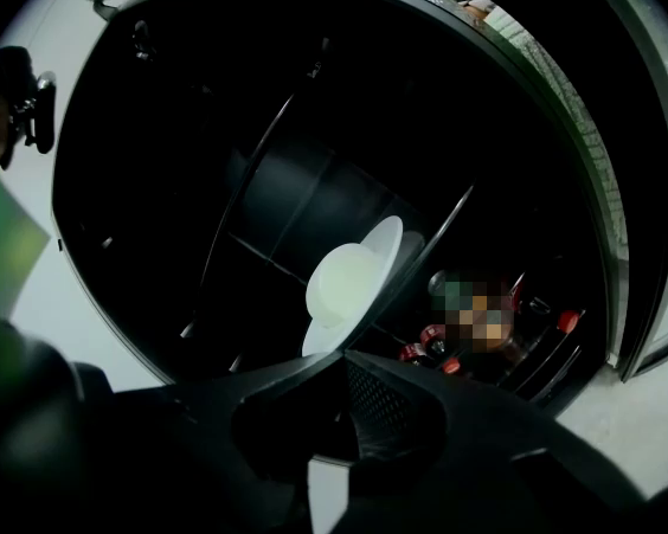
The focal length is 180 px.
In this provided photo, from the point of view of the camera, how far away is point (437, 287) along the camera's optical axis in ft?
0.948

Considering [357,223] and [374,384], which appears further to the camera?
[357,223]

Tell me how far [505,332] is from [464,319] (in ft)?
0.271

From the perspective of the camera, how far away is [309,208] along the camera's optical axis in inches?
14.37

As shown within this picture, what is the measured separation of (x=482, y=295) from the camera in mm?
207

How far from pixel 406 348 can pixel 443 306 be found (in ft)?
0.441

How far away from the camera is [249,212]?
1.240 feet

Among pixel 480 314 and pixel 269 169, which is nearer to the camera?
pixel 480 314

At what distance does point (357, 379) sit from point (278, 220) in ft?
1.166

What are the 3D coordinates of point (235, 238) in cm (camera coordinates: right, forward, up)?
(-23.4, 39.6, 6.7)

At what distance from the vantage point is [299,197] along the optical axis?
0.360 meters

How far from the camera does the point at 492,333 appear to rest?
201 millimetres

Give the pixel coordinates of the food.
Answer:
(346, 283)

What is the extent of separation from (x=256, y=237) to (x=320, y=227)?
0.150 m

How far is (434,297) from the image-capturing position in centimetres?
29.5

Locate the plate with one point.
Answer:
(318,334)

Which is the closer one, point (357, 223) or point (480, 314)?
point (480, 314)

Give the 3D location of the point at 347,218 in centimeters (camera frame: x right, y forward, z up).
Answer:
(2.8, 36.2, 10.0)

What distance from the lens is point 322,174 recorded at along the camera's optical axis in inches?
13.43
